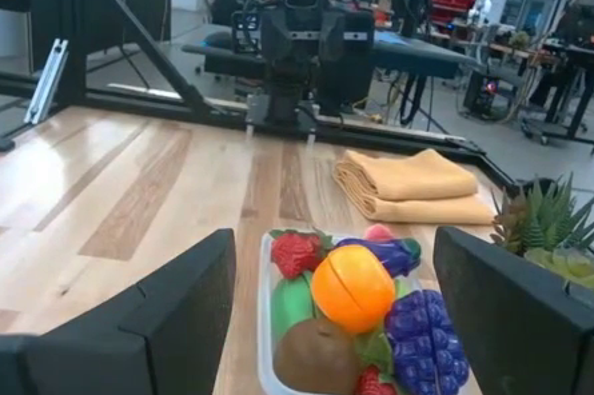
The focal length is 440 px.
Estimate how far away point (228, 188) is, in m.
0.552
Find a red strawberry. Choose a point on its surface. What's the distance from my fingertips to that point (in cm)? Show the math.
Where the fingertips would meet: at (337, 244), depth ≈ 10.9 cm
Red strawberry: at (298, 251), depth ≈ 32.3 cm
Ahead = object depth - fingertip depth = 32.3 - 10.9 = 21.4 cm
Right of the fingertips ≈ -0.8 cm
Down from the fingertips ≈ 4.2 cm
Total distance = √(ahead² + right² + down²) = √(21.4² + (-0.8)² + 4.2²) = 21.8 cm
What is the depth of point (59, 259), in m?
0.372
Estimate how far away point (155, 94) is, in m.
0.817
